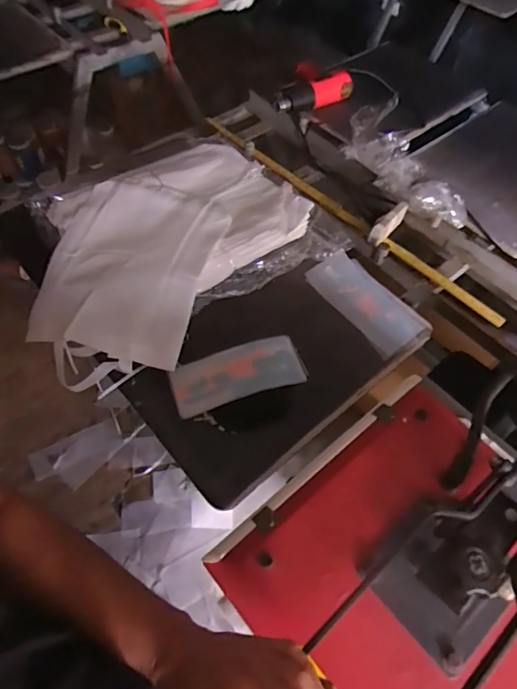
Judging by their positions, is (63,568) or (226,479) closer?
(63,568)

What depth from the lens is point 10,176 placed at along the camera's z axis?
1861mm

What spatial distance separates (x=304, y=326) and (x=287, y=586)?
0.525 metres

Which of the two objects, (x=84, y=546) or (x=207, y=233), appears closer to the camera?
(x=84, y=546)

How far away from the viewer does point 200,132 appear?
1.259 meters

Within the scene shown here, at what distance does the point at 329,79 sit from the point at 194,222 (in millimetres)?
724

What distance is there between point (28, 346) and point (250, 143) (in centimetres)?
103.4

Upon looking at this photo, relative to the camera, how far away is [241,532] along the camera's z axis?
0.565 m

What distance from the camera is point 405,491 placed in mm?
585

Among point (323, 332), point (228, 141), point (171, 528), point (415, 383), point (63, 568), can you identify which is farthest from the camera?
point (171, 528)

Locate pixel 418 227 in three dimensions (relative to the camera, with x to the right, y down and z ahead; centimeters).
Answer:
(38.8, -28.4, 113.1)

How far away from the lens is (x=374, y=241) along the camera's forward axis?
1.063 m

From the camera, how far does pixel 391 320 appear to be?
957 millimetres

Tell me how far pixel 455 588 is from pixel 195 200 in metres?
0.862

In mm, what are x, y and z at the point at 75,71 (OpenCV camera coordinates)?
(-566, -848, 1446)

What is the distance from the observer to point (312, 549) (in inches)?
21.34

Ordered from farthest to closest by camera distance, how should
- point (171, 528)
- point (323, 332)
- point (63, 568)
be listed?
point (171, 528) > point (323, 332) > point (63, 568)

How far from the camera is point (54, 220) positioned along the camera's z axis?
0.972 metres

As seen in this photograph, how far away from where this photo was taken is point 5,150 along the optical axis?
1.813 meters

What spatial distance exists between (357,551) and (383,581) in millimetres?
40

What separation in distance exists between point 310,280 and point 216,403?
0.341 metres

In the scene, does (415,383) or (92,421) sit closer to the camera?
(415,383)

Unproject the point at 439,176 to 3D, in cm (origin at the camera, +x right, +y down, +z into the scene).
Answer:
(47.0, -43.8, 121.5)
